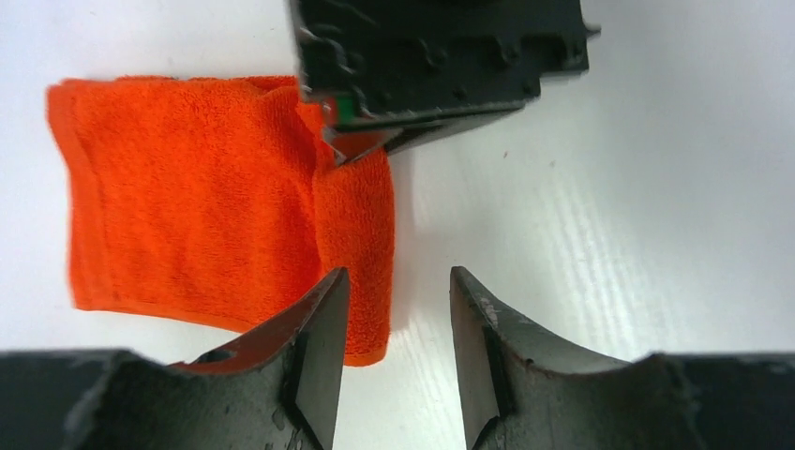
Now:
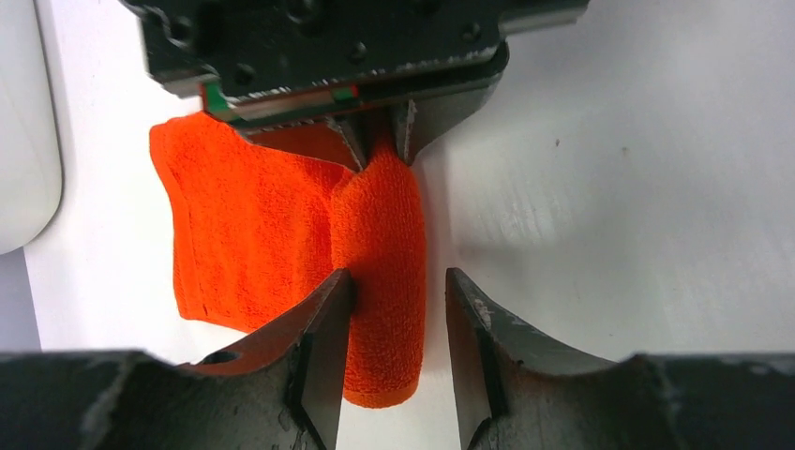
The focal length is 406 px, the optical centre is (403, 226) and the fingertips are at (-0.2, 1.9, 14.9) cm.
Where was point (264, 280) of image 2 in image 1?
[212, 262]
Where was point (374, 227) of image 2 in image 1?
[367, 210]
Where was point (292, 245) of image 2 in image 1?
[251, 226]
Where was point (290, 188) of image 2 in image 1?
[254, 171]
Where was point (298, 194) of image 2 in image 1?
[264, 177]
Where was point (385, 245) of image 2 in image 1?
[376, 225]
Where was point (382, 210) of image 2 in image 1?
[374, 195]
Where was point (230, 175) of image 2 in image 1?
[170, 153]
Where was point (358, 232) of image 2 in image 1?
[353, 213]
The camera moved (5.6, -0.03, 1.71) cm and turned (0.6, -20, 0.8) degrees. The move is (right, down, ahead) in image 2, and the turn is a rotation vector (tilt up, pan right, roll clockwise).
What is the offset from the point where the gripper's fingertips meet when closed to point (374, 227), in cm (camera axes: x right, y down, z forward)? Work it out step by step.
Same point in image 1: (367, 210)
Lens distortion: small
Without the rotation = (367, 210) rotated by (-0.6, 20, -0.8) degrees = (511, 213)
Shift in x = 511 − 374 = 137 px
Pixels from centre = 511 − 403 = 108 px
Depth = (focal length × move right − pixels from centre × move ahead) / shift = (406 × 5.6 − 108 × 1.71) / 137 = (2273.6 − 184.68) / 137 = 2088.92 / 137 = 15.2 cm
Right of the camera = (x − centre x) × depth / focal length = (374 − 403) × 15.2 / 406 = -1.1 cm
Down from the camera = (y − centre y) × depth / focal length = (227 − 226) × 15.2 / 406 = 0.0 cm
Offset = (right, down, depth) − fingertips = (-1.1, 0.0, 15.2) − (-0.2, 1.9, 14.9) = (-0.9, -1.9, 0.3) cm
Is that point where the fingertips would close? no
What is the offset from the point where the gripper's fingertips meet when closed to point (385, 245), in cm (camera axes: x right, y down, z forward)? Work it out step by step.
Same point in image 1: (376, 225)
Lens distortion: small
Without the rotation = (376, 225) rotated by (-0.6, 20, -0.8) degrees = (521, 229)
Shift in x = 521 − 385 = 136 px
Pixels from centre = 521 − 403 = 118 px
Depth = (focal length × move right − pixels from centre × move ahead) / shift = (406 × 5.6 − 118 × 1.71) / 136 = (2273.6 − 201.78) / 136 = 2071.82 / 136 = 15.2 cm
Right of the camera = (x − centre x) × depth / focal length = (385 − 403) × 15.2 / 406 = -0.7 cm
Down from the camera = (y − centre y) × depth / focal length = (245 − 226) × 15.2 / 406 = 0.7 cm
Offset = (right, down, depth) − fingertips = (-0.7, 0.7, 15.2) − (-0.2, 1.9, 14.9) = (-0.5, -1.2, 0.3) cm
Is that point where the fingertips would close? maybe
